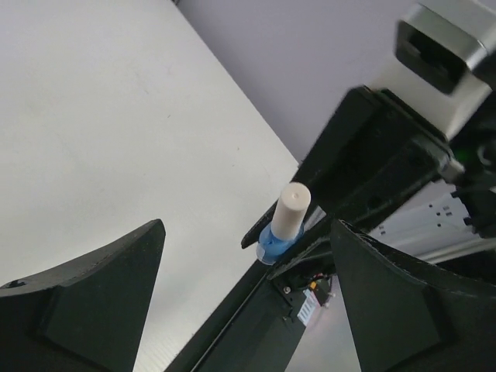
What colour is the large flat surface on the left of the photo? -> The large flat surface is white.
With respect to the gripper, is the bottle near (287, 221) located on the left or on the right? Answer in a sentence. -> For alignment with the bottle near (287, 221), the direction of travel is right.
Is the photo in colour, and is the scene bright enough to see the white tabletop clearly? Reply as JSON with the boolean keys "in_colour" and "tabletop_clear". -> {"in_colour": true, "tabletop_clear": true}
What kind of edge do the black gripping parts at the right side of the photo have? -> Toothed, ridged edges
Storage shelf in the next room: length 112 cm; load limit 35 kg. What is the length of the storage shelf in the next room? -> 112 cm
